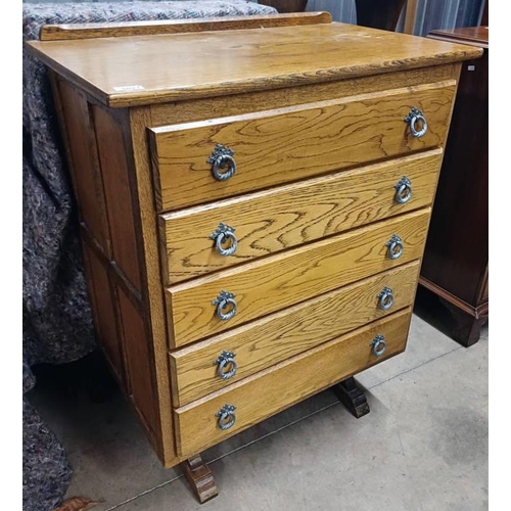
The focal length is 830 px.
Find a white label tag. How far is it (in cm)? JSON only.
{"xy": [129, 88], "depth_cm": 132.2}
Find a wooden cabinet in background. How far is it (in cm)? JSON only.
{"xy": [463, 198], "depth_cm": 218.9}
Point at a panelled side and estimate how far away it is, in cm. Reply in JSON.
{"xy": [117, 249], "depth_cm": 160.3}
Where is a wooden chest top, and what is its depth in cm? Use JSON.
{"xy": [233, 59], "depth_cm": 151.7}
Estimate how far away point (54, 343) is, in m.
1.898
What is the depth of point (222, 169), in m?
1.426
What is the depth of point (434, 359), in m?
2.272
